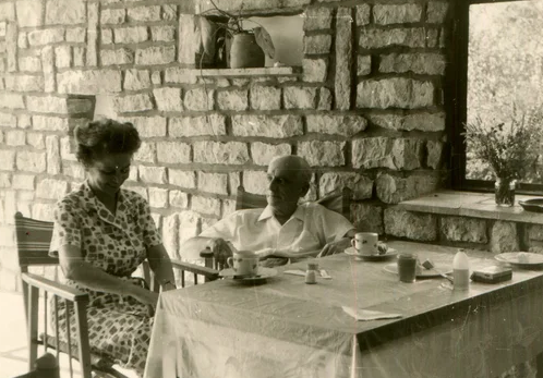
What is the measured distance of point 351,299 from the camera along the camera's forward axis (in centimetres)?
253

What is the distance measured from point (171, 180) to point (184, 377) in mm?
2397

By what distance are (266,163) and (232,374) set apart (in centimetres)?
207

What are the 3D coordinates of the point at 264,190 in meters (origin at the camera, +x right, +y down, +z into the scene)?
(-0.04, 0.01, 4.36)

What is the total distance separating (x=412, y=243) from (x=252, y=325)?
4.60ft

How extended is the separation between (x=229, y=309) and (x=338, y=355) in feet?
1.28

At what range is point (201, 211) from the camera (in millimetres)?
4663

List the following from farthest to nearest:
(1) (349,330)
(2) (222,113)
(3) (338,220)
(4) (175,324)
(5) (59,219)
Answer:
(2) (222,113), (3) (338,220), (5) (59,219), (4) (175,324), (1) (349,330)

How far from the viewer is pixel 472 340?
2545 millimetres

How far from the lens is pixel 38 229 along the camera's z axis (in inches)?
136

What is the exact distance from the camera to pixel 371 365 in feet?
7.09

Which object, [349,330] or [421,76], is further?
[421,76]

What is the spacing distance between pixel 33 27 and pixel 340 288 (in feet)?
12.1

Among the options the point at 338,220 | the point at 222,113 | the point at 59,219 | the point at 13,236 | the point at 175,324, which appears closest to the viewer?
the point at 175,324

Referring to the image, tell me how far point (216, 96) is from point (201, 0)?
1.79 ft

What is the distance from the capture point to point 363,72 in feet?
12.8

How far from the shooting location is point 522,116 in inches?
146

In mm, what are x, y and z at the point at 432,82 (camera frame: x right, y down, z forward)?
(753, -501, 3851)

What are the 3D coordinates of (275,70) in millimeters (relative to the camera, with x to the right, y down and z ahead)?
(19, -602, 4144)

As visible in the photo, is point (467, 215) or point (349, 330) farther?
point (467, 215)

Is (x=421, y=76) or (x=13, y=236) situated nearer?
(x=421, y=76)

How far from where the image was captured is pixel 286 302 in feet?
8.07

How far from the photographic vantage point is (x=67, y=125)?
212 inches
